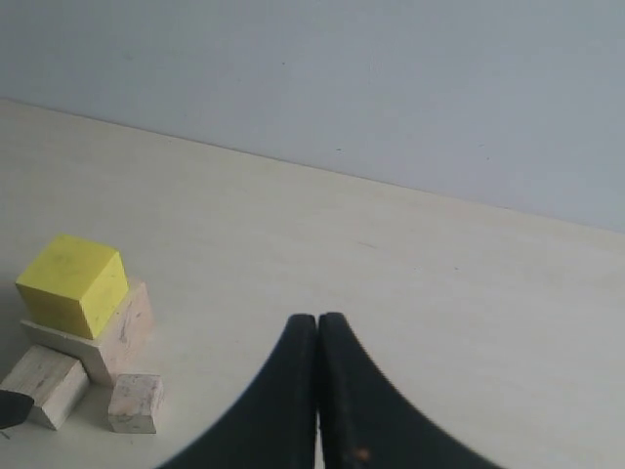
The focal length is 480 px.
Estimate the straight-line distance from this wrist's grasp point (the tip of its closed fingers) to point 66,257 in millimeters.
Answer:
374

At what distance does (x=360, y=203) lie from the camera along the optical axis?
0.714 metres

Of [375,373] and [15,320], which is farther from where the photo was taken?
[15,320]

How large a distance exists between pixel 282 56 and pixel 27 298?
1.401ft

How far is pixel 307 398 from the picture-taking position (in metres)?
0.082

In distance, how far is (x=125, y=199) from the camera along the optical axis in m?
0.681

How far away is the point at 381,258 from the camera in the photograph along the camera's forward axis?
637 millimetres

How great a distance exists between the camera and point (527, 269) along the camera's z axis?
0.644 metres

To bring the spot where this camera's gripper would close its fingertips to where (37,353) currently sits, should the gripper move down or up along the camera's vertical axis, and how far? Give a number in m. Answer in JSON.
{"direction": "down", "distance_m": 0.096}

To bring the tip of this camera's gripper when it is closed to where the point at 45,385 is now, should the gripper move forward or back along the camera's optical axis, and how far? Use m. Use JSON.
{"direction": "forward", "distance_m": 0.314}

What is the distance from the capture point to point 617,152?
0.631 metres

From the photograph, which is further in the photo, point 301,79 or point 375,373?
point 301,79

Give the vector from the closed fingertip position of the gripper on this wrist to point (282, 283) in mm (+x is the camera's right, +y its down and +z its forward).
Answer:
(-36, 51, 476)

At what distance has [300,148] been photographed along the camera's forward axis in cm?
75.3

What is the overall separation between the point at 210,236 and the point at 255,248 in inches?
2.50

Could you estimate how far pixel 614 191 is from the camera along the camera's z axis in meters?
0.670

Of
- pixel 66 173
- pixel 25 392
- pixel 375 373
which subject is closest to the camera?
pixel 375 373

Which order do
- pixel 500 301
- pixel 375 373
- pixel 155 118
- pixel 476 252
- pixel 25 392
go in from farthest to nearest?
1. pixel 155 118
2. pixel 476 252
3. pixel 500 301
4. pixel 25 392
5. pixel 375 373

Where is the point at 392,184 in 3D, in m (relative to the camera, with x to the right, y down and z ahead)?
(0.127, -0.049, 0.754)

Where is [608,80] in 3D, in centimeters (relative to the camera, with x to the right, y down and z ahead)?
(35.2, -15.9, 57.4)

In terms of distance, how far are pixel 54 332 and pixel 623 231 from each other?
74.4cm

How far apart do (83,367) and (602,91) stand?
65.1 centimetres

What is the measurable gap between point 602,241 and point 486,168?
0.194 meters

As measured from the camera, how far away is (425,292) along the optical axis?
603mm

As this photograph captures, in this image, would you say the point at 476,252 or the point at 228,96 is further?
the point at 228,96

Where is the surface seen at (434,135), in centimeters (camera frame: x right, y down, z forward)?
(17.4, -11.3, 68.0)

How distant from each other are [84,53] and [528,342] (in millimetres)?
734
